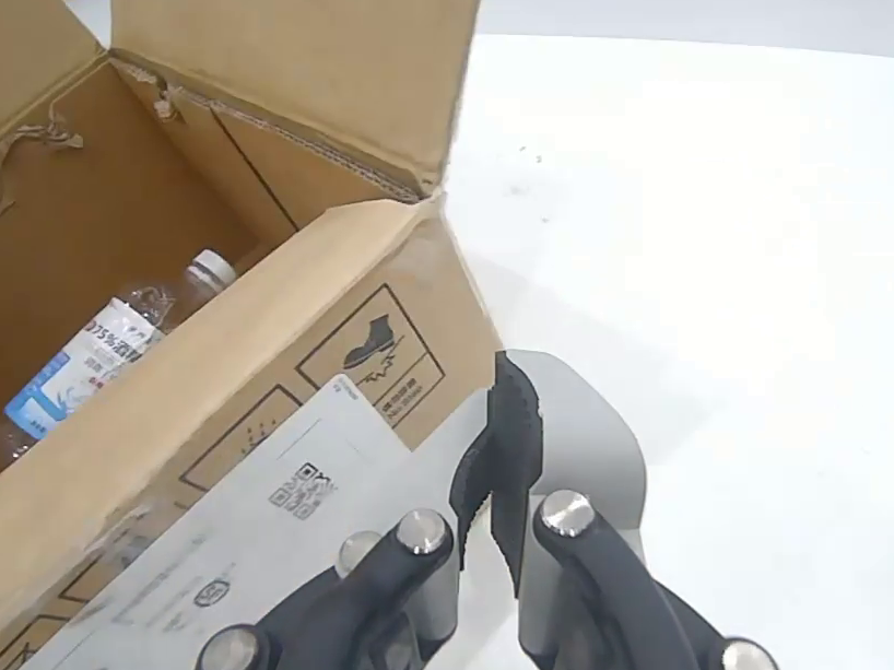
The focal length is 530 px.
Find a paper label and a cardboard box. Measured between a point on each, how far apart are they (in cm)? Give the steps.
Paper label: pixel (119, 335), depth ~ 31.5 cm
Cardboard box: pixel (42, 226), depth ~ 31.0 cm
Offset in the image plane ~ 8.2 cm
Depth offset = 31.5 - 31.0 = 0.5 cm
Straight-line distance = sqrt(offset in the image plane**2 + depth offset**2) = sqrt(8.2**2 + 0.5**2) = 8.2 cm
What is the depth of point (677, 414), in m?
0.26
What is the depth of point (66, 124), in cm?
30.1
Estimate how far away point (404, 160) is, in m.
0.15
